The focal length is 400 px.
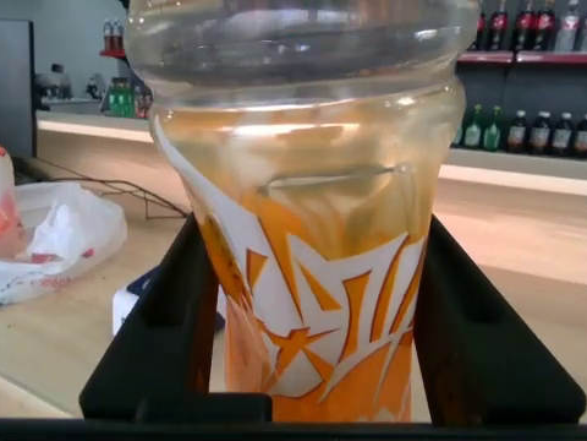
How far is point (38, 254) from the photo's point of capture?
56.6 cm

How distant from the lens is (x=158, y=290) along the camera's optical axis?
0.085m

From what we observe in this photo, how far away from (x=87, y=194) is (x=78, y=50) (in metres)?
2.678

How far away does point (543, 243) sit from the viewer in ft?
1.913

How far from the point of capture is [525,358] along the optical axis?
0.071 metres

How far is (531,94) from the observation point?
1876 millimetres

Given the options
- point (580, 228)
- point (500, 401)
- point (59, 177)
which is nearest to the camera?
point (500, 401)

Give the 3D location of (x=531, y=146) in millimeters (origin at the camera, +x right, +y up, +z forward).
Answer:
(1043, 325, 1781)

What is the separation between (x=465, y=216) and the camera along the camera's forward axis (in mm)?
615

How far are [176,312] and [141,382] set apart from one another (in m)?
0.019

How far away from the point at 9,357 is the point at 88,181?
0.647m

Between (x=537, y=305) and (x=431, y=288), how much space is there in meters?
0.536

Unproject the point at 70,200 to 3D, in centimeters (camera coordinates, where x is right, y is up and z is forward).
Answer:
(-34.3, 3.1, 60.3)

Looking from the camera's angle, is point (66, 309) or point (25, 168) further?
point (25, 168)

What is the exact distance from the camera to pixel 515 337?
75mm

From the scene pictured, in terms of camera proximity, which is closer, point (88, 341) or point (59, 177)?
point (88, 341)

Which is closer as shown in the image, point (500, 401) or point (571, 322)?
point (500, 401)

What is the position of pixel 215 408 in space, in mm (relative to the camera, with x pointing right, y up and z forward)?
(-12, -29, 61)

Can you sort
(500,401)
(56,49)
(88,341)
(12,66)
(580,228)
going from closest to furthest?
(500,401), (88,341), (580,228), (12,66), (56,49)

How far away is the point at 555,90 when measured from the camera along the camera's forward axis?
1823mm

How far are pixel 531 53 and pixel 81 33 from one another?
8.901ft

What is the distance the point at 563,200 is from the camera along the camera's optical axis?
55.3 centimetres
